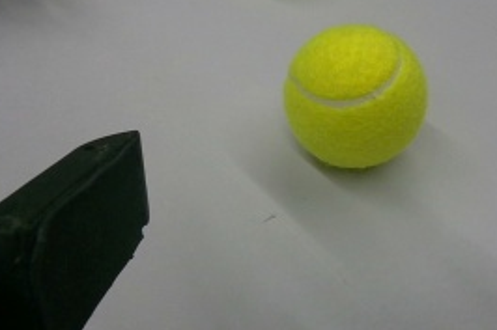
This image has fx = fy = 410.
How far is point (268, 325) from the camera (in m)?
0.149
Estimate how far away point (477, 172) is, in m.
0.207
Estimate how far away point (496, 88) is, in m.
0.258
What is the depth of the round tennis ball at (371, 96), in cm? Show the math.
True size ≈ 6.0 cm
Edges: (284, 96), (426, 96)
Size in the image = 426 - 284 = 142 px
Depth = focal length * true size / size in the image = 410 * 6.0 / 142 = 17.3 cm
